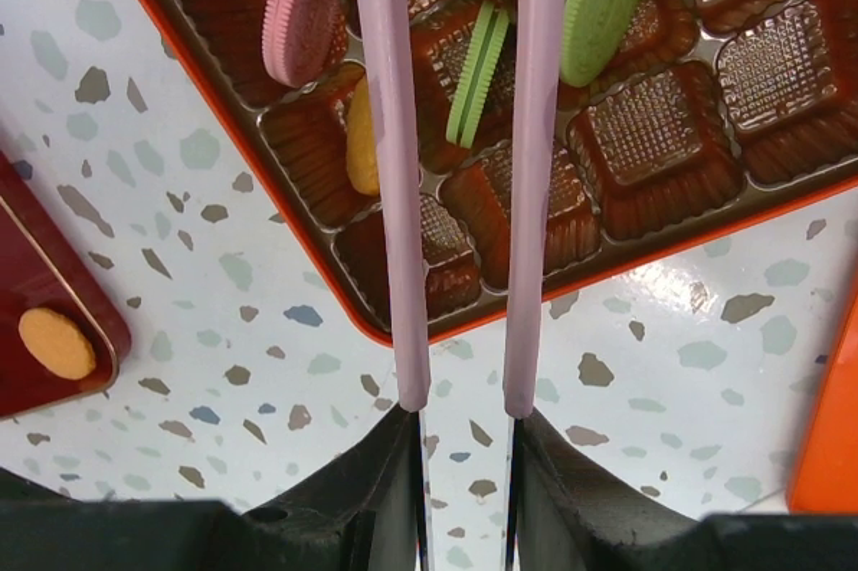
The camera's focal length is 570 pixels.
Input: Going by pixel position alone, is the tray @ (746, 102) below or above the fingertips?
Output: above
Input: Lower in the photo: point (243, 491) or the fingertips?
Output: point (243, 491)
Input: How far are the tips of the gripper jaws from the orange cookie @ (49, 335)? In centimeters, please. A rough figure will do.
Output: 27cm
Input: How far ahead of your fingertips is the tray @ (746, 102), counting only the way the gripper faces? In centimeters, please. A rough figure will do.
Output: 10cm
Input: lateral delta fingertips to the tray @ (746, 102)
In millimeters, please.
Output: 94mm right
